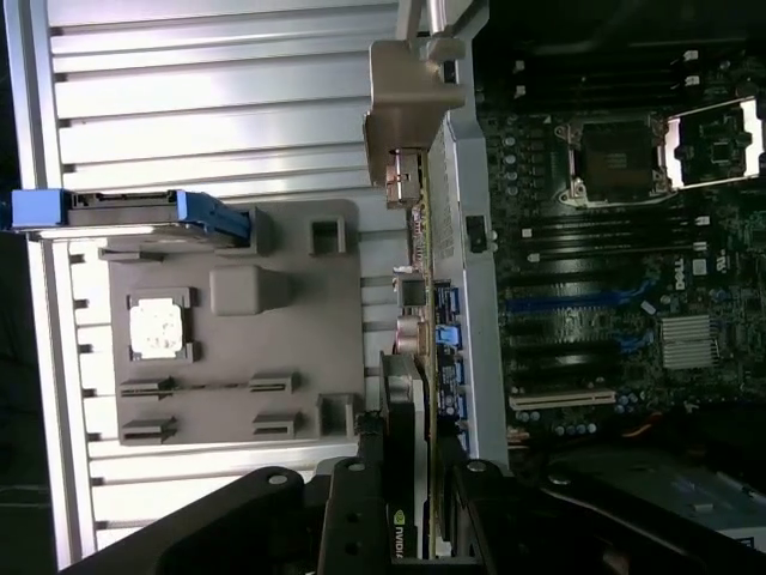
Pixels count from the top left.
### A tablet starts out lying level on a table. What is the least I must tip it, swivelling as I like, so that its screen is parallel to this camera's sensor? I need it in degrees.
1

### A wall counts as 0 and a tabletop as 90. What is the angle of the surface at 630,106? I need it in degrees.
87

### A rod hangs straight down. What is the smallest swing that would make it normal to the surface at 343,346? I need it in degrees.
1

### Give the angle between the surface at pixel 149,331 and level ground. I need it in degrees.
2

